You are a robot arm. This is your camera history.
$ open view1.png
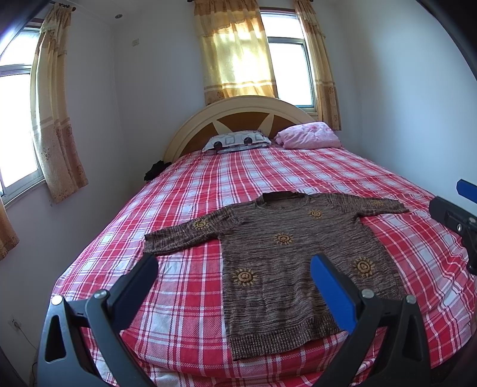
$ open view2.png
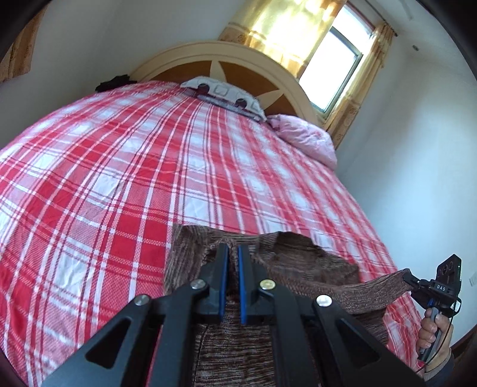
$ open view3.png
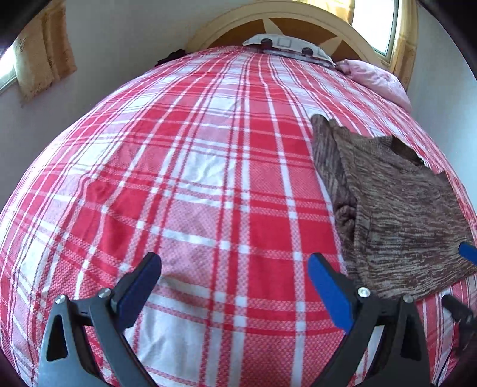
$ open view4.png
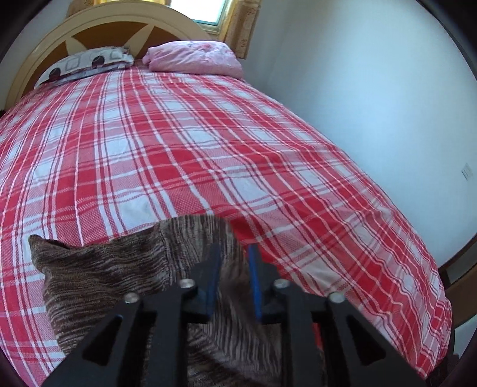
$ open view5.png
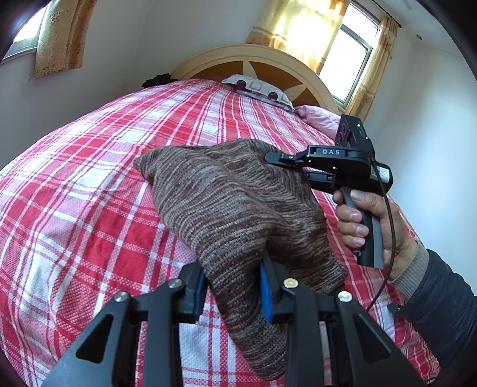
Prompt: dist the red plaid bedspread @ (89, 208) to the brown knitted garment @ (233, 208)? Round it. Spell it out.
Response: eighteen centimetres

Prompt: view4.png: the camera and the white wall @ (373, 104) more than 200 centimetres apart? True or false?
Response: false

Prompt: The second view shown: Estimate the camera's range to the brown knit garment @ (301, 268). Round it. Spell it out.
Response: thirty-one centimetres

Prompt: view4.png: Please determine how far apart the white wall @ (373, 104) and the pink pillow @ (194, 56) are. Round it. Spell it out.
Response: one hundred twenty-seven centimetres

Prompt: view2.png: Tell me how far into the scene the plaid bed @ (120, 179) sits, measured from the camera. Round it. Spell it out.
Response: twenty-eight centimetres

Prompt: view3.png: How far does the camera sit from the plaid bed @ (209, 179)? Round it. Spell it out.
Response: seventeen centimetres

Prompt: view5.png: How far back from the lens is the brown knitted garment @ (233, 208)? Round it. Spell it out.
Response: twelve centimetres

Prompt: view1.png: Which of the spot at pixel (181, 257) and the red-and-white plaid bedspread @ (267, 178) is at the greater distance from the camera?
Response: the red-and-white plaid bedspread @ (267, 178)

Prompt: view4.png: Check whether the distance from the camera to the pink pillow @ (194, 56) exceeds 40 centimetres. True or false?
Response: true

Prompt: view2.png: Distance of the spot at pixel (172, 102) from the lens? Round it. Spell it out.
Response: seventy-seven centimetres

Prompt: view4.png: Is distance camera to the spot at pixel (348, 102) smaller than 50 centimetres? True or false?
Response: false

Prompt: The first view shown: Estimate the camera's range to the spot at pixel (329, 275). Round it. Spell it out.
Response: eight centimetres

